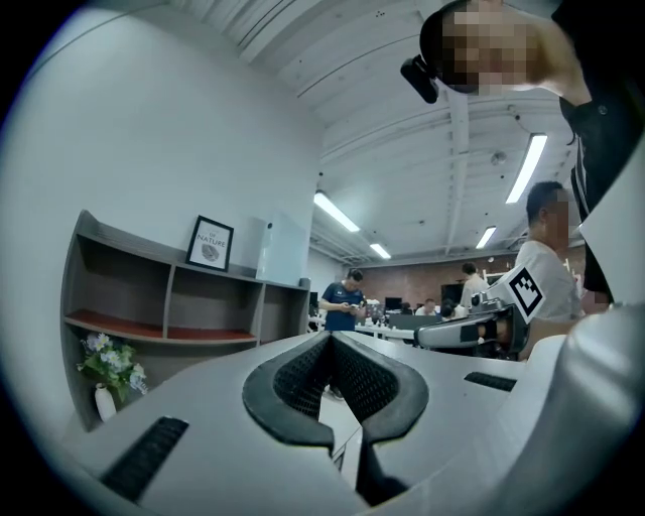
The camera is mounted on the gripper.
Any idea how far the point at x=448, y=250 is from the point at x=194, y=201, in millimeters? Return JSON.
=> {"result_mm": 5285}
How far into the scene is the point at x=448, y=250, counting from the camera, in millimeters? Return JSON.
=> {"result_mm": 3739}
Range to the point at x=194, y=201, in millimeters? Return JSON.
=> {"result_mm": 464}
